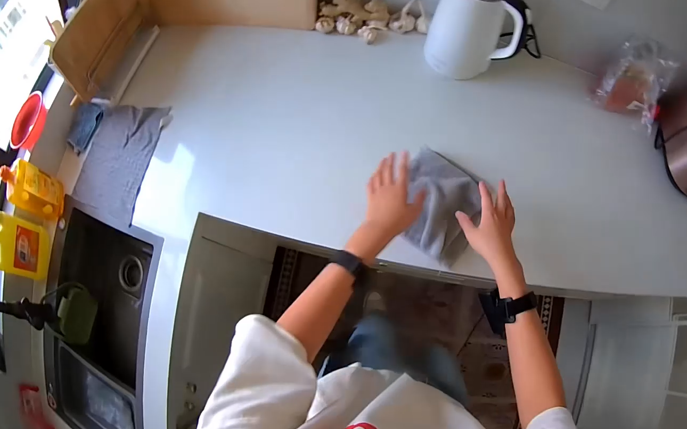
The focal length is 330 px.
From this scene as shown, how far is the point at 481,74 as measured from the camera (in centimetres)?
67.0

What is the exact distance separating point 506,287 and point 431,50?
0.53m

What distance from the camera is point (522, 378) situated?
337 mm

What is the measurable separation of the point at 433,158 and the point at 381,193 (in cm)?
16.0

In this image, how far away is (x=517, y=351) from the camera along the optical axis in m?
0.36

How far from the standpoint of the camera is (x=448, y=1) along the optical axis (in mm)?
509

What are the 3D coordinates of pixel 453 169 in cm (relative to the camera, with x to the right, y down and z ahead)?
(20.2, -8.3, 57.8)

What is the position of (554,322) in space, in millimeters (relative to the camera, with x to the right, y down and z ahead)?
(908, 510, 1187)

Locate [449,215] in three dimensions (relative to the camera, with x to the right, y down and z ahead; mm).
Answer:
(190, 2, 572)

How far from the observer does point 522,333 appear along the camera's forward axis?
356 mm

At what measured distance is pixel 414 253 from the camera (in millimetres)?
572

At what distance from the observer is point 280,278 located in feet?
4.47

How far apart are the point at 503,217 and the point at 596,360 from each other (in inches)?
50.65

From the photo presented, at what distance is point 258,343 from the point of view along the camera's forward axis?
1.033ft

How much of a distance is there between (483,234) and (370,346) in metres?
0.33

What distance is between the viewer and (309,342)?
14.91 inches
